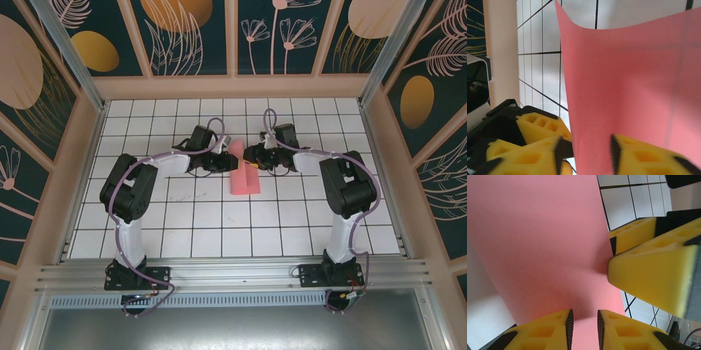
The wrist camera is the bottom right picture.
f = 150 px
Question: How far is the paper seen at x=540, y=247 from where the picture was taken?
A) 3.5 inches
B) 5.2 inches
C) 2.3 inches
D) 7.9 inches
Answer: A) 3.5 inches

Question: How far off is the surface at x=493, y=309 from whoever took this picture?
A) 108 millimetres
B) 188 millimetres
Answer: A) 108 millimetres

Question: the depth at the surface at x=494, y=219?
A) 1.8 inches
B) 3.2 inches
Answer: B) 3.2 inches

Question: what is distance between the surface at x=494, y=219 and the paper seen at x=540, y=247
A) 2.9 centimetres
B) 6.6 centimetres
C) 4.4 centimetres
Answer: A) 2.9 centimetres

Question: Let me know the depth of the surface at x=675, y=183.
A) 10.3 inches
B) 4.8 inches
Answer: B) 4.8 inches

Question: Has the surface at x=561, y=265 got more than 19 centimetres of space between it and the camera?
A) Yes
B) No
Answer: B) No

